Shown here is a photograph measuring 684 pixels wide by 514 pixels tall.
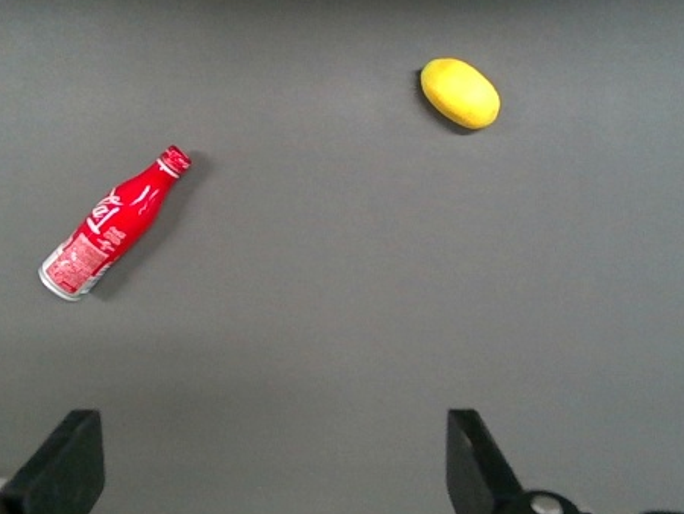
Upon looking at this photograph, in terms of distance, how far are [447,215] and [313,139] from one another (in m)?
0.150

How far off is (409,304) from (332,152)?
0.560 ft

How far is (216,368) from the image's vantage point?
2.020ft

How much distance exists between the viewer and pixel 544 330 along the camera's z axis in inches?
24.77

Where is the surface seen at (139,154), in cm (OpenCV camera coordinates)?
(-19.6, -9.9, 56.6)

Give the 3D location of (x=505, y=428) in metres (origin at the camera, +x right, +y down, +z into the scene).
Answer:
(0.172, 0.180, 0.666)

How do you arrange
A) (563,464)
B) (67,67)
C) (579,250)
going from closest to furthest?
(67,67) < (579,250) < (563,464)

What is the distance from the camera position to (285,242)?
59.4 cm

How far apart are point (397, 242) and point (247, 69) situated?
0.222 m

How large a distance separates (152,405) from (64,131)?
28.7 cm

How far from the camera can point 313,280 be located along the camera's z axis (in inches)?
23.75

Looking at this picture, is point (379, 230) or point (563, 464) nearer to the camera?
point (379, 230)

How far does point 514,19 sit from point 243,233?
329mm

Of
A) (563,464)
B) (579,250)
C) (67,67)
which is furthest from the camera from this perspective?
(563,464)

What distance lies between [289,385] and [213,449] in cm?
10.5

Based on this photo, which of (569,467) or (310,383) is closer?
(310,383)

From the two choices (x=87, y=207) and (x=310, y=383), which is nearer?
(x=87, y=207)

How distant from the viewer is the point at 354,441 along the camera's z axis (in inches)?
25.26

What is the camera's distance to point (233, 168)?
0.575 m

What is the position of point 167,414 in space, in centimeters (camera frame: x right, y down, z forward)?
(-17.9, 16.1, 62.3)

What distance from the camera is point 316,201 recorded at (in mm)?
586

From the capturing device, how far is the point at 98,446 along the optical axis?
0.144 metres

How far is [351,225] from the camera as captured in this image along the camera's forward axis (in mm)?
594
